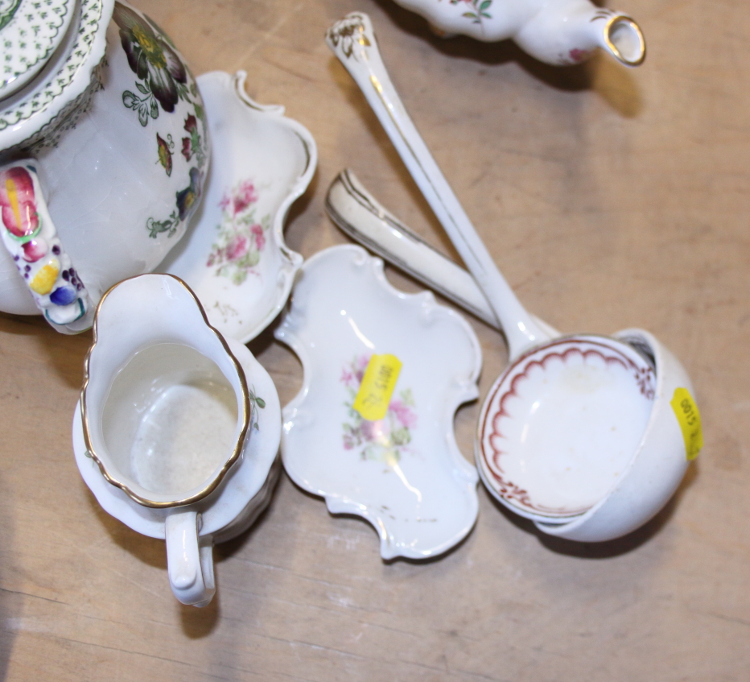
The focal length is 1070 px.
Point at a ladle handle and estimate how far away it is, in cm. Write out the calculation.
Location: (427, 174)
Edge pixels: (340, 22), (529, 345)
Size in pixels = √((529 − 340)² + (345 − 22)²) = 374 px
Real size ≈ 12.3 cm
Depth = focal length × real size ÷ size in pixels = 1070 × 12.3 ÷ 374 = 35.2 cm
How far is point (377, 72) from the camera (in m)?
0.346
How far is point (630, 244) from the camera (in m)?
0.372
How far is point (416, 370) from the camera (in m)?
0.364
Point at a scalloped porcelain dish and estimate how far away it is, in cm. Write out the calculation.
Location: (413, 422)
Edge pixels: (338, 248), (422, 557)
Size in pixels = √((422 − 338)² + (557 − 248)²) = 320 px
Real size ≈ 10.7 cm
Depth = focal length × real size ÷ size in pixels = 1070 × 10.7 ÷ 320 = 35.8 cm
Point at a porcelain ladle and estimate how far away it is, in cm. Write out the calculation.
Location: (547, 375)
Edge pixels: (338, 25), (640, 524)
Size in pixels = √((640 − 338)² + (524 − 25)²) = 583 px
Real size ≈ 19.0 cm
Depth = focal length × real size ÷ size in pixels = 1070 × 19.0 ÷ 583 = 34.9 cm
